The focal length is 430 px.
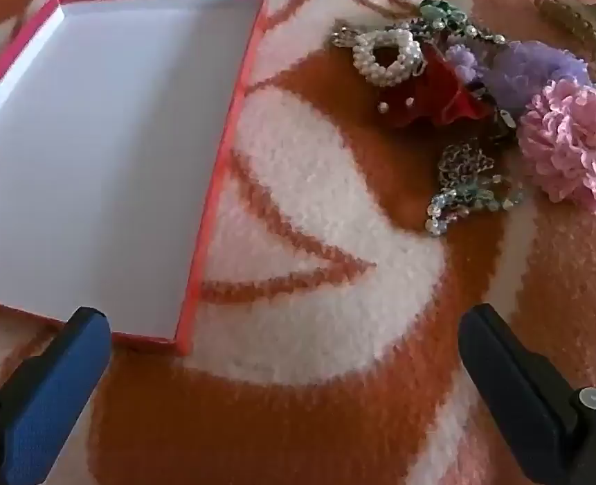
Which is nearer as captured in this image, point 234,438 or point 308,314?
point 234,438

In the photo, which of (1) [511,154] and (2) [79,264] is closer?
(2) [79,264]

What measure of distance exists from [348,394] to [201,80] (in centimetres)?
22.5

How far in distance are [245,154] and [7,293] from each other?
0.547 ft

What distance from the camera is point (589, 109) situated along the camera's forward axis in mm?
221

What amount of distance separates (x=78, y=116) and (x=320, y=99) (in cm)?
17.4

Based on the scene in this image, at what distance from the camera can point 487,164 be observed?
0.27m

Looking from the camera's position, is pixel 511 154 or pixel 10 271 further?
pixel 511 154

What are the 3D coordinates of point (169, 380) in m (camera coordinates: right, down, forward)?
(-0.059, 0.066, 0.188)

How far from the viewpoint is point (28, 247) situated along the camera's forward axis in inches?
8.55

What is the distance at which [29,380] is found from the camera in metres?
0.07

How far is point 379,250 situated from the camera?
23.2 cm

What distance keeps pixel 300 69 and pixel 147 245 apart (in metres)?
0.17

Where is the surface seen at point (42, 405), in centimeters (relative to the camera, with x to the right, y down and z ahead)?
(-5.2, 3.5, 7.3)

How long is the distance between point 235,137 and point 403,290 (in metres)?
0.14

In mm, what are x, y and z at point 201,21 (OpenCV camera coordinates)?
(-80, -181, 314)

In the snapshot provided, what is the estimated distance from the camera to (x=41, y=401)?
0.239 ft

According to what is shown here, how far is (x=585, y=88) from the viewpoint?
222 mm

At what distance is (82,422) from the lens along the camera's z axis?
17.3 cm

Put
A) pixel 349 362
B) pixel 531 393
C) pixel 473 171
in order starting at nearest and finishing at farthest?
pixel 531 393, pixel 349 362, pixel 473 171

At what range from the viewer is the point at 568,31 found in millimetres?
311

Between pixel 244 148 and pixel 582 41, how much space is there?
0.32 m

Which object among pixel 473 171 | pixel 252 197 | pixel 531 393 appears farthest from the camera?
pixel 473 171
